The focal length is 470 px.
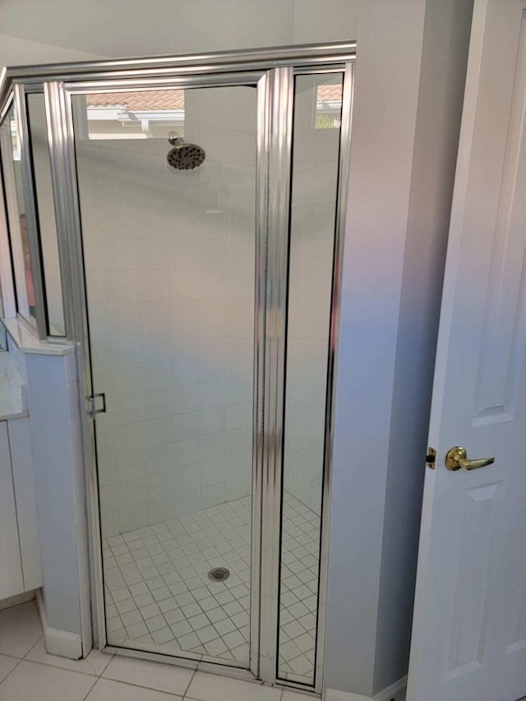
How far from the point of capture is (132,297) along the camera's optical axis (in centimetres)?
201

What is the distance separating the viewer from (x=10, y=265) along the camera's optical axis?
212cm

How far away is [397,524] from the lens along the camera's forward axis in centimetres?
132

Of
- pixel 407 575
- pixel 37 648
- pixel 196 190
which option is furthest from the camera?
pixel 196 190

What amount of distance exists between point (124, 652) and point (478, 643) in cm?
116

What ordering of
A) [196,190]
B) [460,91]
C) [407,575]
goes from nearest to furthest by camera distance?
1. [460,91]
2. [407,575]
3. [196,190]

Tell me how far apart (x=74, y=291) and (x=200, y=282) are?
77cm

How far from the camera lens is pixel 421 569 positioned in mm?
1247

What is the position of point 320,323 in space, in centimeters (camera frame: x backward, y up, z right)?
(-134, 8, 16)

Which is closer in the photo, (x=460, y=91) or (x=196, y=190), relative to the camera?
(x=460, y=91)

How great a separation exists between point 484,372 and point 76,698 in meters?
1.56

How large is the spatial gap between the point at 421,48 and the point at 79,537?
1.68 metres

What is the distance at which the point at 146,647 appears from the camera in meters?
1.64

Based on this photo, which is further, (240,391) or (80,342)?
(240,391)

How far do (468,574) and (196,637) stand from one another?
0.97m

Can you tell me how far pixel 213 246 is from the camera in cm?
209

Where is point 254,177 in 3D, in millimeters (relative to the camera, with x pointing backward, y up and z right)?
(-1434, 526, -26)

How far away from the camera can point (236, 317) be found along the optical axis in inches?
78.0

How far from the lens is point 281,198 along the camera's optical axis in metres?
1.25

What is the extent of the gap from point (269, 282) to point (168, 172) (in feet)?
3.19

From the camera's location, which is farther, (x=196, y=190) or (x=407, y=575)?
(x=196, y=190)

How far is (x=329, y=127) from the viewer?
4.10ft

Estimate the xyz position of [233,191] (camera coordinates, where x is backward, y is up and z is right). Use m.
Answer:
(-1.87, 0.63, -0.12)
